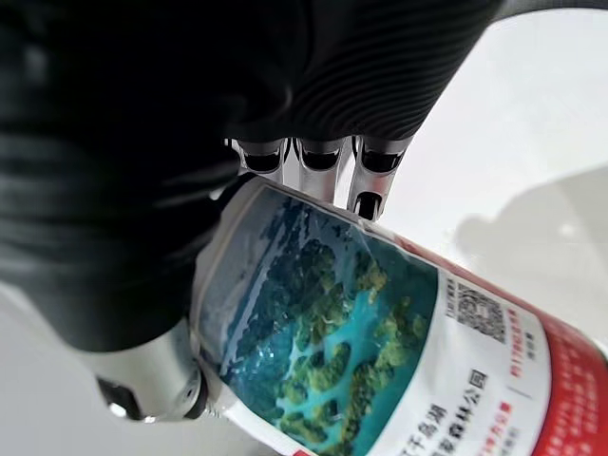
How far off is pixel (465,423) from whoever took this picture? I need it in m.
0.072
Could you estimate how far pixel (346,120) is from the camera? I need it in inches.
3.0
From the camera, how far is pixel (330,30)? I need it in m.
0.047
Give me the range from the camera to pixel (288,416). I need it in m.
0.080
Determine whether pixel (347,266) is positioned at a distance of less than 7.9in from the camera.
yes
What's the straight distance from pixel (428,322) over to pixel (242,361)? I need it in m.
0.053
